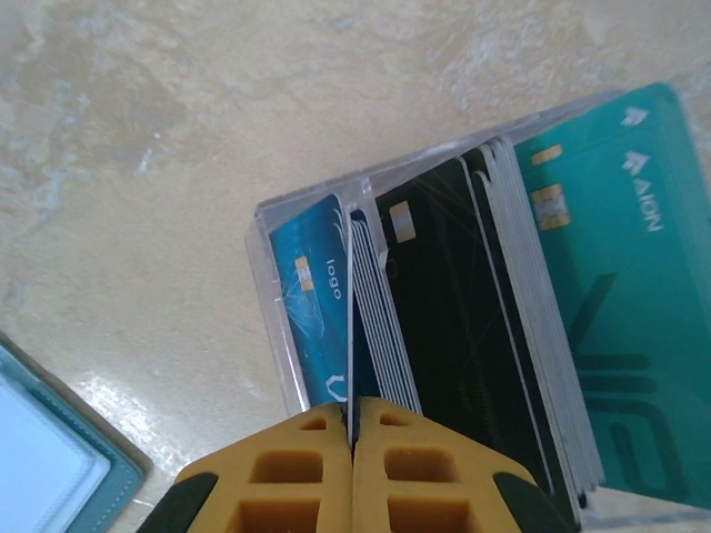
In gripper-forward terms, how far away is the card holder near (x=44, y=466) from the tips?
~4.6 centimeters.
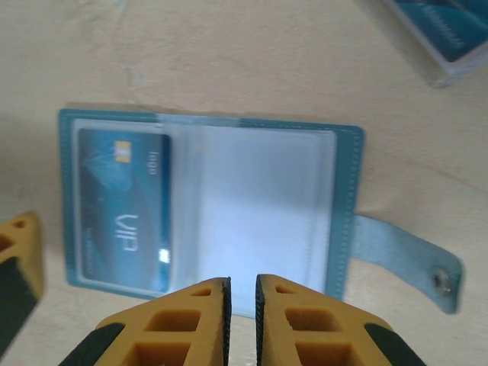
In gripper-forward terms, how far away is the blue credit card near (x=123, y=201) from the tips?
~6.8 centimeters.
